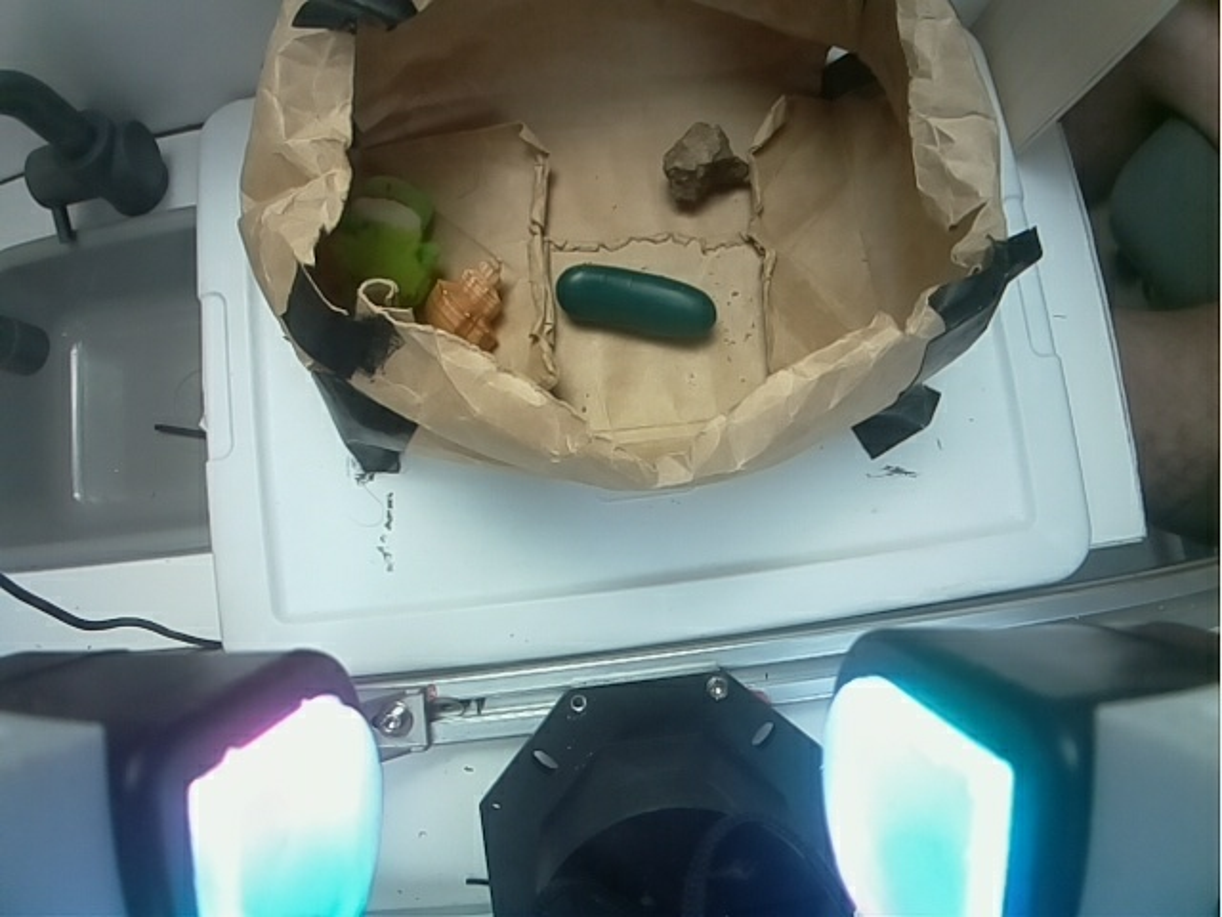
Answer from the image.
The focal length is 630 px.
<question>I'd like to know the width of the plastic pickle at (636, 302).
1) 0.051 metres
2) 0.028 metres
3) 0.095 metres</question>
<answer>2) 0.028 metres</answer>
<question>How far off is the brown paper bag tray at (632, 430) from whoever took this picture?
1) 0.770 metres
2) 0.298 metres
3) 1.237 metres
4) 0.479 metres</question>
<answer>2) 0.298 metres</answer>
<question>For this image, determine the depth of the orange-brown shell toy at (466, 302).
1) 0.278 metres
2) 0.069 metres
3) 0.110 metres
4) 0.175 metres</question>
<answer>1) 0.278 metres</answer>
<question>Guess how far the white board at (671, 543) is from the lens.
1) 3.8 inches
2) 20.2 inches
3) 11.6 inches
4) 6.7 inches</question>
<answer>3) 11.6 inches</answer>
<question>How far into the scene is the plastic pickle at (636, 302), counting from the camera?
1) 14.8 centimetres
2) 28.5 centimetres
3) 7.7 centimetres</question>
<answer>2) 28.5 centimetres</answer>
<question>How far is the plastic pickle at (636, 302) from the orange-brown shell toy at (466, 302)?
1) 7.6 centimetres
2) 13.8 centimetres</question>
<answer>1) 7.6 centimetres</answer>
